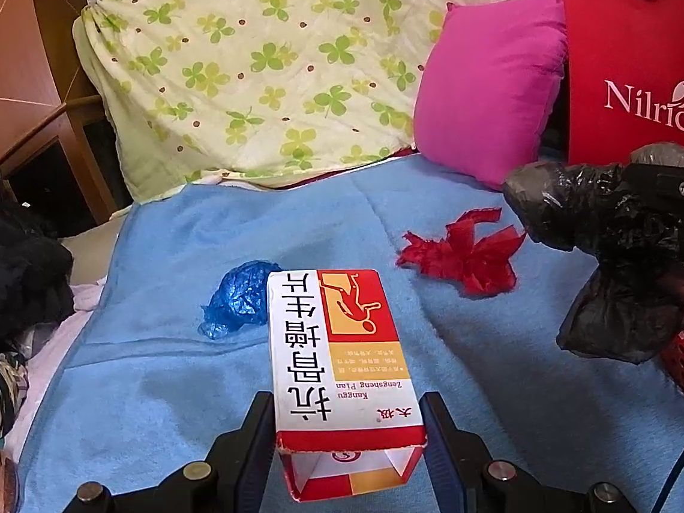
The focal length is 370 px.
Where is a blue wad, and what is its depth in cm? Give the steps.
Pixel: (237, 302)
Edges: (229, 335), (251, 261)
Size in the image = √((251 − 229)² + (335 − 261)²) = 77 px
True size ≈ 8.0 cm
Depth = focal length × true size / size in the image = 370 × 8.0 / 77 = 38.4 cm
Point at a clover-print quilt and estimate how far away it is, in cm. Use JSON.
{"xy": [285, 45], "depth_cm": 83.8}
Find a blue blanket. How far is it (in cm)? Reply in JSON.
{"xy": [166, 375], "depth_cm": 36.3}
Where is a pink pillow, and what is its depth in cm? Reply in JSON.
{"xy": [489, 86], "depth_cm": 44.7}
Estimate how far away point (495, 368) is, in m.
0.27
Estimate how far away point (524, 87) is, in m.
0.41
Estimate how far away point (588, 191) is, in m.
0.13
